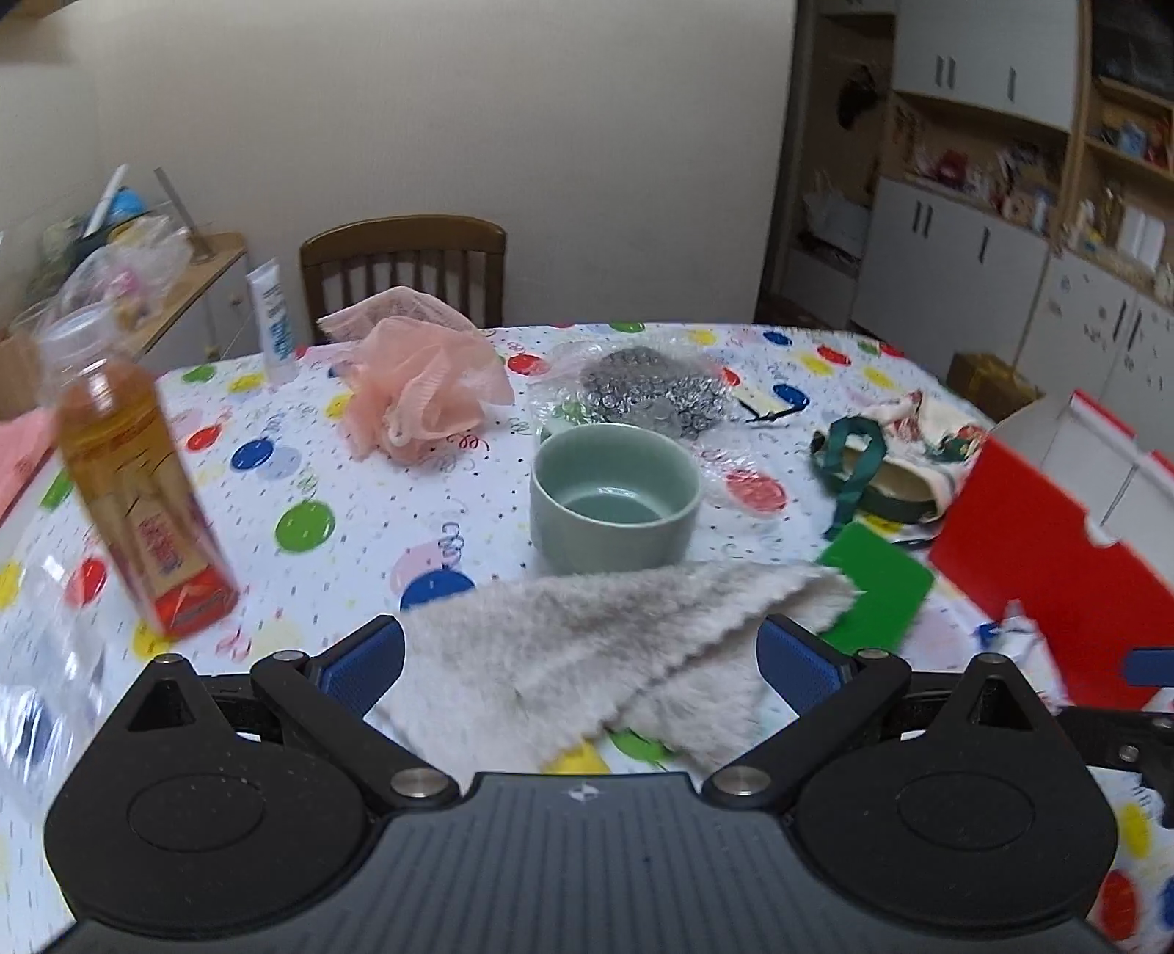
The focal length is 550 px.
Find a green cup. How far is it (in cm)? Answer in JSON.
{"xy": [613, 492], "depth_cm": 31.7}
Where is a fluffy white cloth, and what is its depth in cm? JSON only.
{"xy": [515, 674], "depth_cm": 22.4}
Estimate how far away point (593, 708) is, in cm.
21.9
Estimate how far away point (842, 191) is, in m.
2.425
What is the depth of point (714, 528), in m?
0.346
